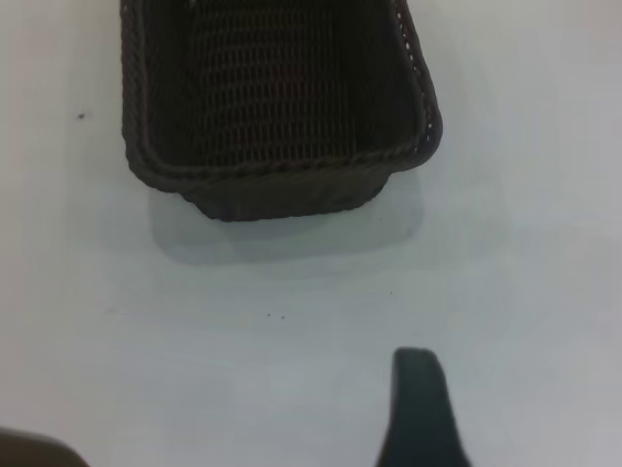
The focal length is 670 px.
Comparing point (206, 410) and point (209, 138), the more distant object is point (209, 138).
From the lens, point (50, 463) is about 40.0 centimetres away.
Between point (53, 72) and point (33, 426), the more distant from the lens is point (53, 72).
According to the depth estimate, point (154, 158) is 39.5 centimetres from the camera.
